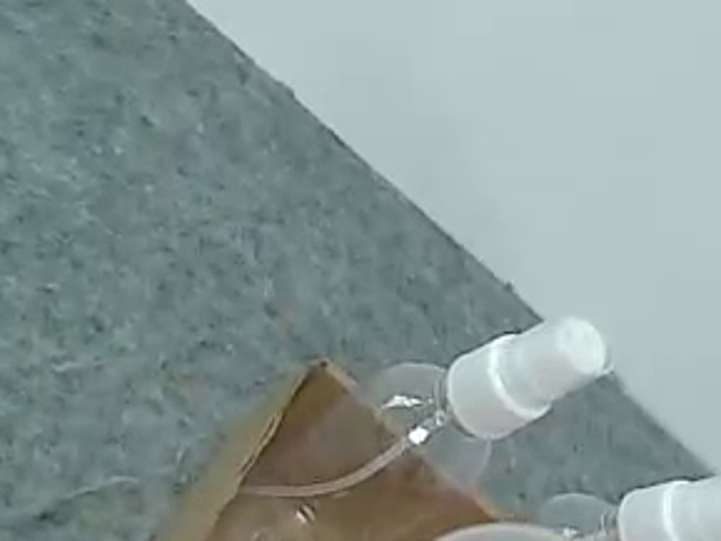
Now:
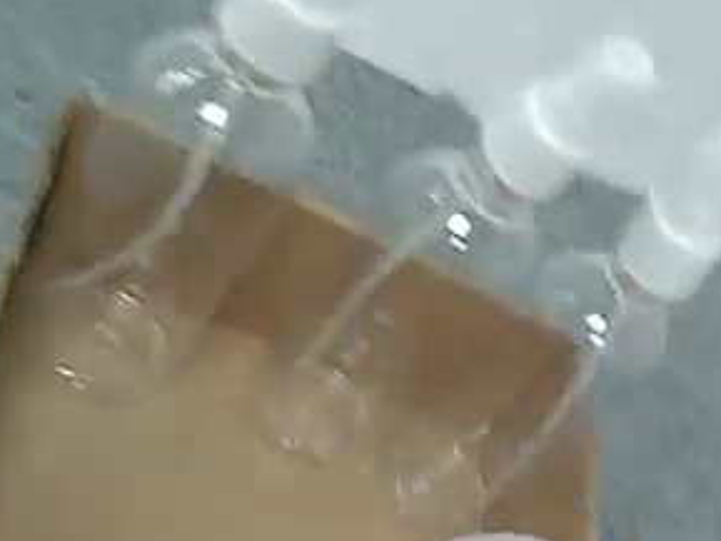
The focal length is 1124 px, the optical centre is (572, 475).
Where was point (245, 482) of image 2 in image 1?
out of view
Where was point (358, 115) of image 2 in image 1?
hidden
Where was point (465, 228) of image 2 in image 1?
out of view
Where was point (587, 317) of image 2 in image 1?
out of view
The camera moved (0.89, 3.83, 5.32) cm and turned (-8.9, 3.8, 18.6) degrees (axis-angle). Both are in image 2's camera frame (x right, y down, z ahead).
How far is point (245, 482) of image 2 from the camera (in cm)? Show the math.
Same point in image 1: out of view, so can't triangulate
Depth by eye ≈ 31.7 cm
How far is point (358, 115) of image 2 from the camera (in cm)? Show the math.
Same point in image 1: hidden, so can't triangulate
Depth by eye ≈ 46.5 cm
